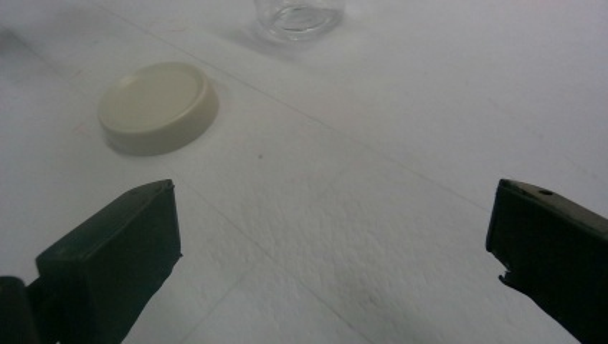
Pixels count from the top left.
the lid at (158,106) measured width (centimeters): 7.9
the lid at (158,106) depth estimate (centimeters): 21.7
